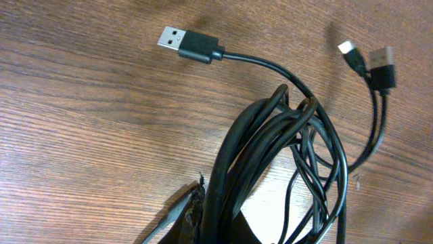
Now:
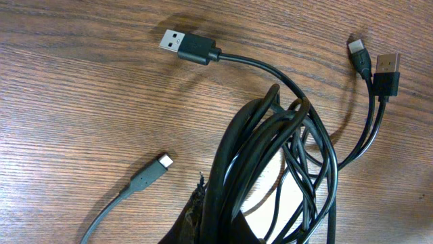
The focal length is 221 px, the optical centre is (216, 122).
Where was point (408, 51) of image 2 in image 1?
[388, 122]
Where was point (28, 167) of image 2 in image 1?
[58, 213]
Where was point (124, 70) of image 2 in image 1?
[157, 131]
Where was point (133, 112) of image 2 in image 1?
[160, 166]
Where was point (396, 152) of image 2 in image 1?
[377, 205]
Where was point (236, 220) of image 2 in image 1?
on the gripper
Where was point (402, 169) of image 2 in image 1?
[382, 219]
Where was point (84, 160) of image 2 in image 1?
[110, 207]
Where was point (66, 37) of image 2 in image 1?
[112, 103]
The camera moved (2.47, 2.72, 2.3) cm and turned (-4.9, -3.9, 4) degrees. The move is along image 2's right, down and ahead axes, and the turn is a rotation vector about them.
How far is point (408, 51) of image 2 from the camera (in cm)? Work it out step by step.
Match in image 1: (388, 122)
Lens distortion: small
Corrected for the turn = (388, 122) rotated by (4.9, 3.9, -4) degrees = (414, 89)
Parallax in y = 89 − 51 = 38 px
Pixels from centre = 89 − 122 = -33 px
Depth = (focal length × move down − pixels from centre × move ahead) ÷ parallax = (221 × 2.72 − (-33) × 2.3) ÷ 38 = (601.12 − (-75.9)) ÷ 38 = 677.02 ÷ 38 = 17.8 cm
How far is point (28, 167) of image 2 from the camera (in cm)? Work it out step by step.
Match in image 1: (58, 213)
Lens distortion: small
Corrected for the turn = (58, 213) rotated by (4.9, 3.9, -4) degrees = (90, 198)
Parallax in x = 90 − 28 = 62 px
Pixels from centre = 90 − 216 = -126 px
Depth = (focal length × move right − pixels from centre × move ahead) ÷ parallax = (221 × 2.47 − (-126) × 2.3) ÷ 62 = (545.87 − (-289.8)) ÷ 62 = 835.67 ÷ 62 = 13.5 cm
